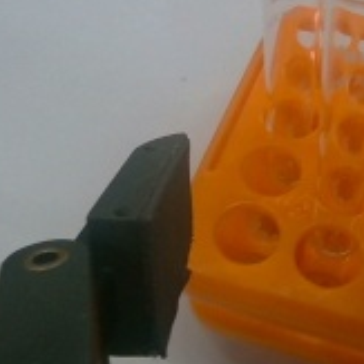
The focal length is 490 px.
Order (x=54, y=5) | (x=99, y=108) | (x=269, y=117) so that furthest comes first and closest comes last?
(x=54, y=5)
(x=99, y=108)
(x=269, y=117)

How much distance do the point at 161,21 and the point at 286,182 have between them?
0.527 feet

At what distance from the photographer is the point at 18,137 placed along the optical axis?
23.0cm

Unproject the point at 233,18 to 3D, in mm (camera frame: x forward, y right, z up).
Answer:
(263, 29, 89)

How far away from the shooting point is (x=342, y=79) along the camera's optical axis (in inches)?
3.80

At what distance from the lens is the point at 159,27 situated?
26.6cm

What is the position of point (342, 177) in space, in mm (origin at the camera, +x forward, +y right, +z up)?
(132, 46, 1)

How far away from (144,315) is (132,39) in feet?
0.676

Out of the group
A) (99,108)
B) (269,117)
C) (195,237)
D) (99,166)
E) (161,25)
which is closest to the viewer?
(195,237)

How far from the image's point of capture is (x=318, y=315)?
4.67 inches

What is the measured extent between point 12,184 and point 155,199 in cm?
14.8

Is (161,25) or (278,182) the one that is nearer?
(278,182)

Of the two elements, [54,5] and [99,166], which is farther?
[54,5]

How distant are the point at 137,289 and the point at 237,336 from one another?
3.19 inches

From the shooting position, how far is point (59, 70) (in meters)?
0.254

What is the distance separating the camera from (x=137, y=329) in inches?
3.23

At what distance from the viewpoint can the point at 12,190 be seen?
21.3 centimetres

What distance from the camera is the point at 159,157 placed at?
0.319 ft

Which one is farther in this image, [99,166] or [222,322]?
[99,166]

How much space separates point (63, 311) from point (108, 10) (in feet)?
0.796

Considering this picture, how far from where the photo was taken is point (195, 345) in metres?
0.164

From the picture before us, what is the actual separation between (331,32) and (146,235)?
0.167ft

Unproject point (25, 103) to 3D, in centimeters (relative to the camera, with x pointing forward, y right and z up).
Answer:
(24.2, -7.1, 3.7)
